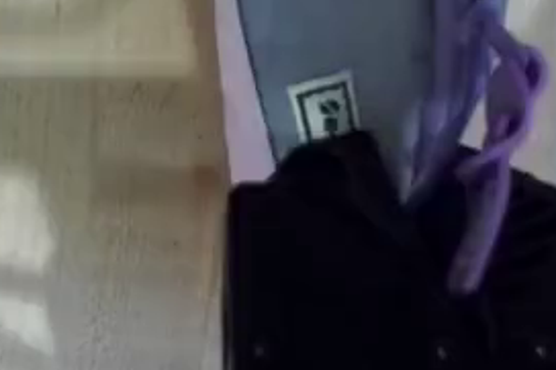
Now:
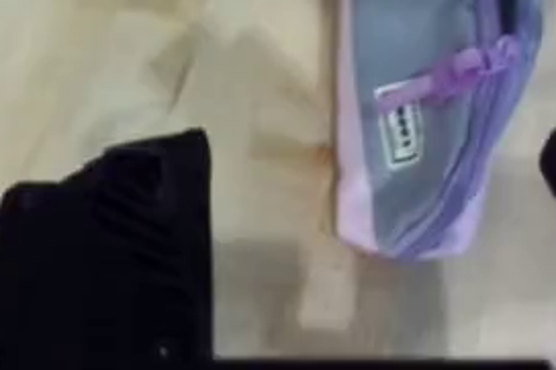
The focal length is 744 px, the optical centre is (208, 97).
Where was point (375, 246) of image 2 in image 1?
hidden
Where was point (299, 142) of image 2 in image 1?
[166, 165]
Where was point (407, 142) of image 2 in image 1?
hidden
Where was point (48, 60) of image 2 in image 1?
out of view
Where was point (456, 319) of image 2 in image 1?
out of view
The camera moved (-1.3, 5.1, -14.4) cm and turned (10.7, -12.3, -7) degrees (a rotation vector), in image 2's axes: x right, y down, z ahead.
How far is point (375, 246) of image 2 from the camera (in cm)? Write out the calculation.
Match in image 1: hidden, so can't triangulate
Estimated depth ≈ 35.7 cm
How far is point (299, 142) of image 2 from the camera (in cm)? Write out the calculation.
Match in image 1: (166, 165)
Lens distortion: small
Without the rotation = (166, 165) rotated by (-10.7, 12.3, 7) degrees = (311, 315)
Parallax in y = 315 - 142 = 173 px
Pixels from centre = 315 - 97 = 218 px
Depth = (focal length · move down - pixels from centre · move ahead) / parallax = (744 · 5.1 - 218 · (-14.4)) / 173 = (3794.4 - (-3139.2)) / 173 = 6933.6 / 173 = 40.1 cm
